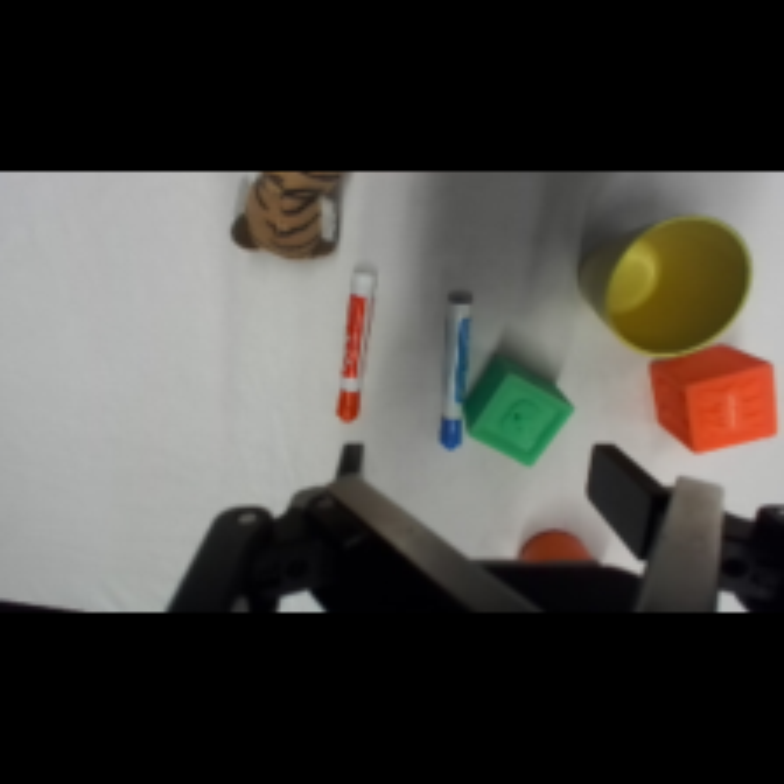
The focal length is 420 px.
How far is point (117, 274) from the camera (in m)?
0.339
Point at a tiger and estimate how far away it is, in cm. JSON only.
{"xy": [288, 211], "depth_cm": 26.2}
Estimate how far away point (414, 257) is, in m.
0.319
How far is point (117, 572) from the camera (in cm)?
44.5
